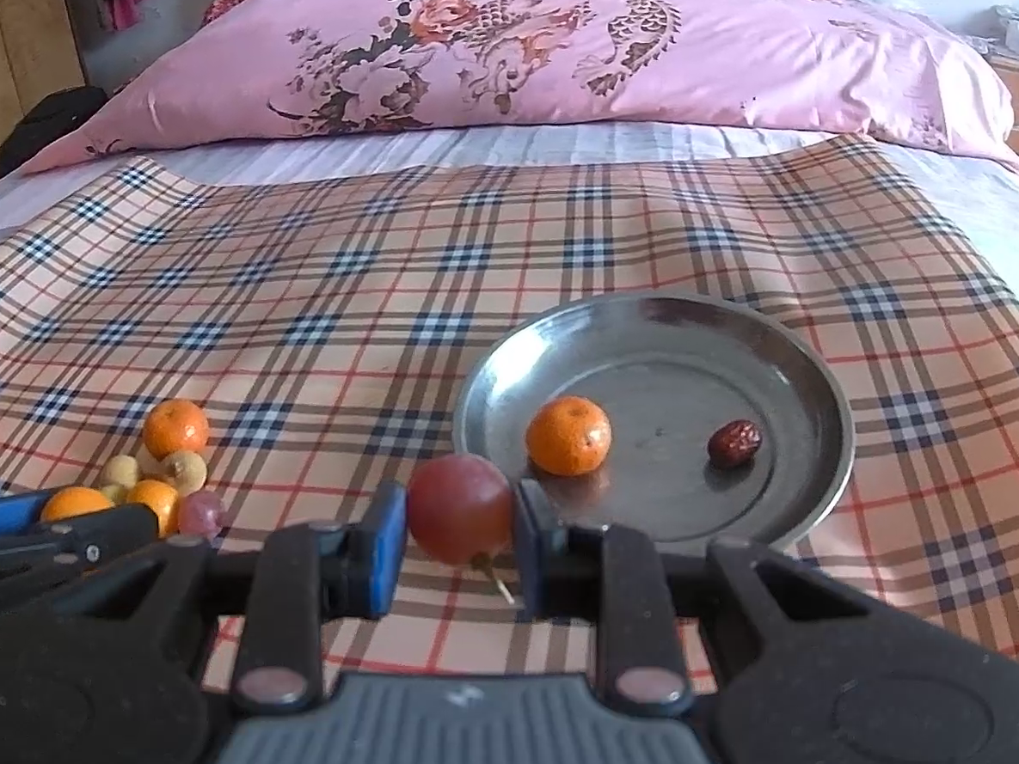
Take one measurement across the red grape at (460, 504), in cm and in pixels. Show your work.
Physical span ≈ 2.4 cm
Opposite edges: (460, 454), (460, 565)
Span in the image = 565 - 454 = 111 px
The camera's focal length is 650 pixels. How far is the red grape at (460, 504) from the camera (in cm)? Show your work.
Depth = focal length × physical span / span in the image = 650 × 2.4 / 111 = 14.1 cm
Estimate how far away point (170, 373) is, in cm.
44.9
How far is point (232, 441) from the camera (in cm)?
38.0
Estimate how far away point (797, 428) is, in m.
0.31
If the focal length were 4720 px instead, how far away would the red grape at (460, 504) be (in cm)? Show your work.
Depth = focal length × physical span / span in the image = 4720 × 2.4 / 111 = 102.1 cm
